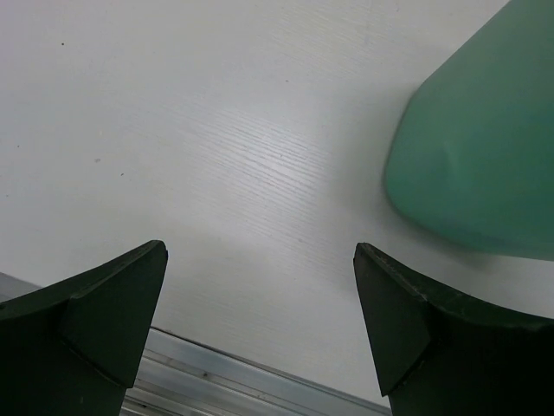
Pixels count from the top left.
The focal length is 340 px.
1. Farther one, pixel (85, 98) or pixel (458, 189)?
Pixel (85, 98)
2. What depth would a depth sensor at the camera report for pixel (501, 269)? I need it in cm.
39.0 centimeters
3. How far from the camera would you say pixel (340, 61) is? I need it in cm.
38.6 centimeters
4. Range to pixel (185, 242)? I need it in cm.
34.4 centimeters
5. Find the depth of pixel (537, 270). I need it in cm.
39.6 centimeters
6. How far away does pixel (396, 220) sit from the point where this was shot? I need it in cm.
37.8 centimeters
